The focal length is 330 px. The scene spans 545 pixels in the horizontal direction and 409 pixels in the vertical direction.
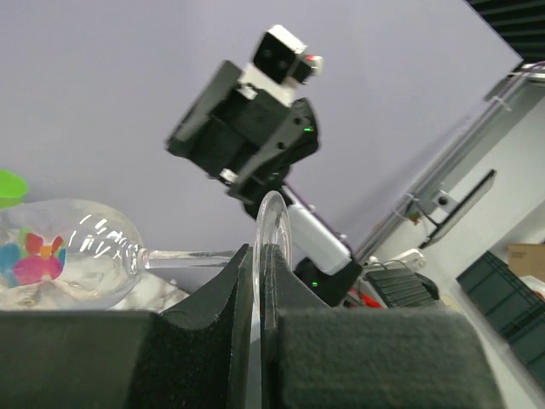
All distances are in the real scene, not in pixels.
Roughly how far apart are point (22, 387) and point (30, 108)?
0.95 metres

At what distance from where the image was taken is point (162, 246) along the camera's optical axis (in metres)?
0.92

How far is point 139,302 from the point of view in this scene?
804 mm

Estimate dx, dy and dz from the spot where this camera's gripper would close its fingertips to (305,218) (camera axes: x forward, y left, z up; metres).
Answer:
(0.360, -0.052, 0.004)

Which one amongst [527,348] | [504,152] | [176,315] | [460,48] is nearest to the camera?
[176,315]

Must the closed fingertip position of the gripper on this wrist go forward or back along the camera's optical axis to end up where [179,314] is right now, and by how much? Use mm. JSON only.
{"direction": "back", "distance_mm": 77}

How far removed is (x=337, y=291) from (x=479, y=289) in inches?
94.73

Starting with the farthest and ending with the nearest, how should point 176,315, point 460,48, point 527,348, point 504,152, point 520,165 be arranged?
point 504,152
point 520,165
point 527,348
point 460,48
point 176,315

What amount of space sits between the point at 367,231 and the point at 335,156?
0.755 ft

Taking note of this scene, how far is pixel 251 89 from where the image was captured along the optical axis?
0.34 meters

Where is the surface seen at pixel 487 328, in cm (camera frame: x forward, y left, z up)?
(228.6, -146.7, -82.6)

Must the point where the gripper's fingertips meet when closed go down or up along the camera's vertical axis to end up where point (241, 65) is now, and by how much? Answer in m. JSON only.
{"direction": "up", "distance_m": 0.327}

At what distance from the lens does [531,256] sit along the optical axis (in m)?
2.47

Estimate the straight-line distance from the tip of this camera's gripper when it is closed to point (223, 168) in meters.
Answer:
0.20

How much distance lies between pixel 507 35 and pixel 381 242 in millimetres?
3088

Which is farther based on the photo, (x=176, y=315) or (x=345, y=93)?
(x=345, y=93)

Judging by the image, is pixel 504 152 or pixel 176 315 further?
pixel 504 152

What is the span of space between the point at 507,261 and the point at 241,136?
9.462ft

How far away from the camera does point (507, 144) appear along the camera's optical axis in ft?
9.71

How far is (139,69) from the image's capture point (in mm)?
723

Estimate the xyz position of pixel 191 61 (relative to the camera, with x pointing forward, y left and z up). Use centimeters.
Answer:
(71.3, 18.1, 31.6)

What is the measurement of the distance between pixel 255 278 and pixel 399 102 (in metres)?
0.75

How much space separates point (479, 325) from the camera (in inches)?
92.74

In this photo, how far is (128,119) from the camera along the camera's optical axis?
0.77m

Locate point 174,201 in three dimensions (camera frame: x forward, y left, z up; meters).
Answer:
(0.859, 0.259, 0.019)

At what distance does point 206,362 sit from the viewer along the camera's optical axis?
51 millimetres

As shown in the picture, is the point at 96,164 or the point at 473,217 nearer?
the point at 96,164
